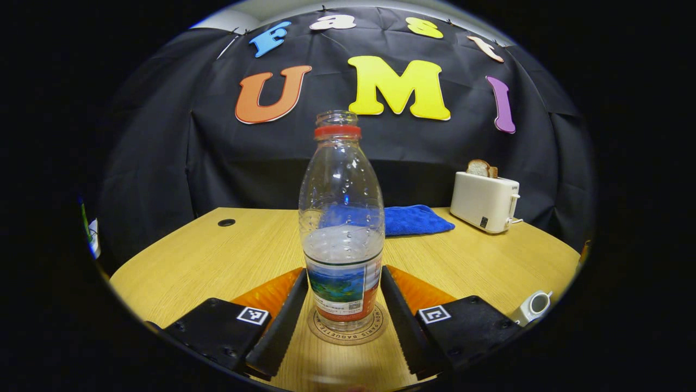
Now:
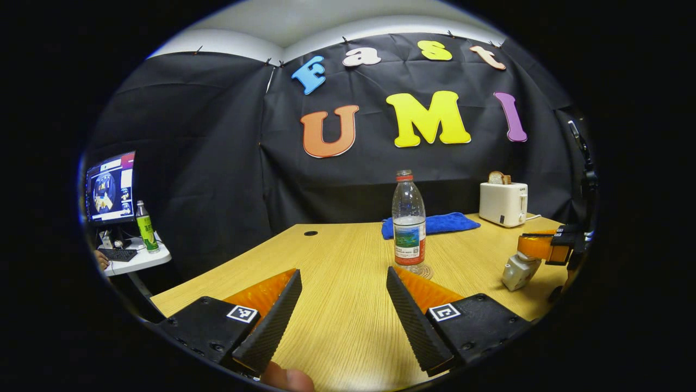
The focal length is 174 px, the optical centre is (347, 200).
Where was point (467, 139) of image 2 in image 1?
[446, 116]
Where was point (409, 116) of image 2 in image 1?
[374, 79]
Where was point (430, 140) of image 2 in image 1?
[397, 110]
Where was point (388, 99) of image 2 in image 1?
[351, 60]
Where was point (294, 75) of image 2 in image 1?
[253, 40]
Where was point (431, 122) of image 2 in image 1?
[402, 90]
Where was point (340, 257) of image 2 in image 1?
[238, 273]
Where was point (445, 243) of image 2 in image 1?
[407, 257]
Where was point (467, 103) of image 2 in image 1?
[451, 79]
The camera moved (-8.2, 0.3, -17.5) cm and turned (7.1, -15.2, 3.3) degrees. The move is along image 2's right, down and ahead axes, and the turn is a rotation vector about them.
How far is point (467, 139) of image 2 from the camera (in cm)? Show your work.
Match in image 1: (446, 116)
Lens distortion: too large to triangulate
Depth by eye ~ 57.9 cm
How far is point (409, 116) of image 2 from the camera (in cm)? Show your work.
Match in image 1: (374, 79)
Lens distortion: too large to triangulate
Depth by eye ~ 63.5 cm
